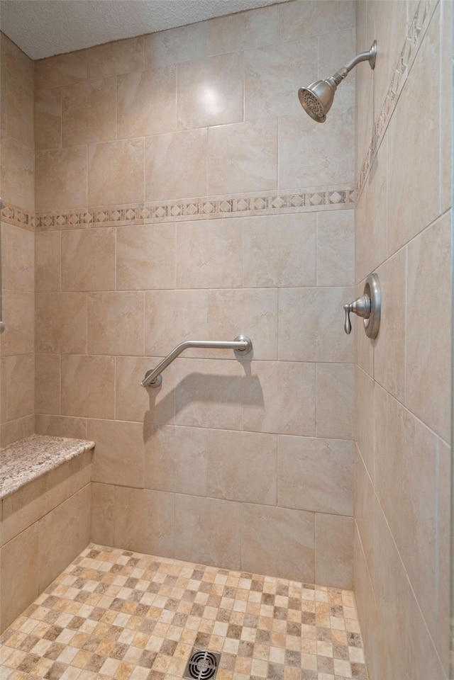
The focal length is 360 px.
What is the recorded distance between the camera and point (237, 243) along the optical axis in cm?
144

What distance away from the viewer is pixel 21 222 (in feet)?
5.34

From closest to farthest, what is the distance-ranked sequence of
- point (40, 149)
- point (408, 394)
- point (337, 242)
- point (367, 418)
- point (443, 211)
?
point (443, 211) < point (408, 394) < point (367, 418) < point (337, 242) < point (40, 149)

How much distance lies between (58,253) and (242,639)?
168 cm

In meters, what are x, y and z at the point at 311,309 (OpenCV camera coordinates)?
(0.32, -0.12, 1.37)

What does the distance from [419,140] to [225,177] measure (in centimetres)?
98

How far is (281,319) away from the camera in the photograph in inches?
54.9

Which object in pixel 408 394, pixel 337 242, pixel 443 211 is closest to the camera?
pixel 443 211

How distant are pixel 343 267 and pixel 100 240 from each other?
106 centimetres

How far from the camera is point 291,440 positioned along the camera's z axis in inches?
54.9

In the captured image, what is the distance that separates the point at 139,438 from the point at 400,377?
119 centimetres

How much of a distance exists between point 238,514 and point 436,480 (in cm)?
111

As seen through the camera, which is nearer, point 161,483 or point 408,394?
point 408,394

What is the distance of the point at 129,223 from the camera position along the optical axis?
1564mm

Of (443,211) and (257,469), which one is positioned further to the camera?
(257,469)

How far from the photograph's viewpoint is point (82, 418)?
165 centimetres

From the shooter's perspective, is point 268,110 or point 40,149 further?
point 40,149

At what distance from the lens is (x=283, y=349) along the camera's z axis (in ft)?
4.58

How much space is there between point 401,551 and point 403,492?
0.39ft

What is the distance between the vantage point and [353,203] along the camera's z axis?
4.32ft

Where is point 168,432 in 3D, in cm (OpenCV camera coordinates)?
(-25, 40, 153)

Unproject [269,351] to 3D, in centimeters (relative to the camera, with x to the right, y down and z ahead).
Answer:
(17, 5, 141)

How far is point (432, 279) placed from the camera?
52cm
